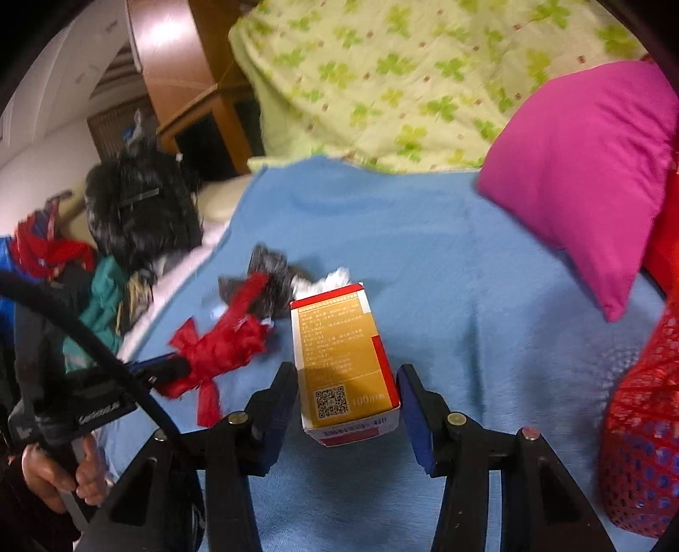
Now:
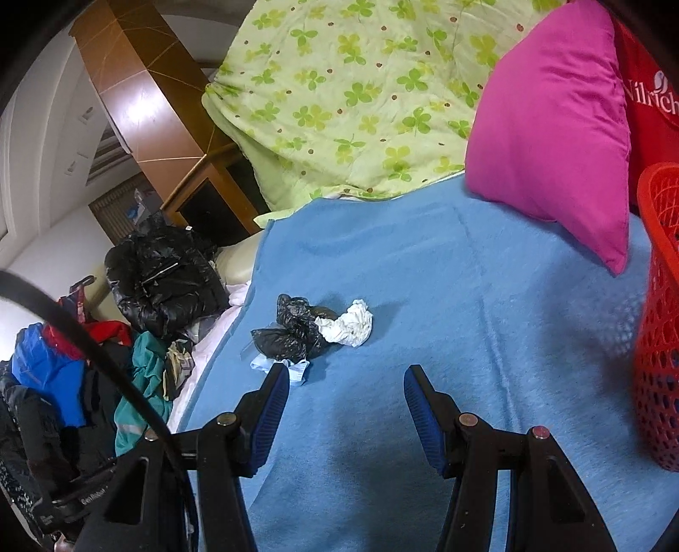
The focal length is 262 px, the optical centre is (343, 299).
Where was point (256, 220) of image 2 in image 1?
[249, 161]
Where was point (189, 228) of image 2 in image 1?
[179, 157]
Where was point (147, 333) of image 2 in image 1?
[111, 259]
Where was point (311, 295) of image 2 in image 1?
[290, 251]
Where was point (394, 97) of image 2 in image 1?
[426, 78]
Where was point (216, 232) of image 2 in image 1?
[205, 166]
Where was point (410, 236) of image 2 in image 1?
[409, 216]
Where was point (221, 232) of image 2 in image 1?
[210, 167]
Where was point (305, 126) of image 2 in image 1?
[326, 81]
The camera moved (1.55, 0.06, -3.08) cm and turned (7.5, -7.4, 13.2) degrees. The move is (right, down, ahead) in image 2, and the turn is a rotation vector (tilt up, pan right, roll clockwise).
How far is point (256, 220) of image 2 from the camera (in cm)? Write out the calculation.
In image 1: (249, 161)
Lens distortion: too large to triangulate
Depth by eye ≈ 89.4 cm
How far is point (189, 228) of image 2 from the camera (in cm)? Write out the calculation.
In image 1: (179, 157)
Lens distortion: too large to triangulate
Depth by eye ≈ 94.1 cm
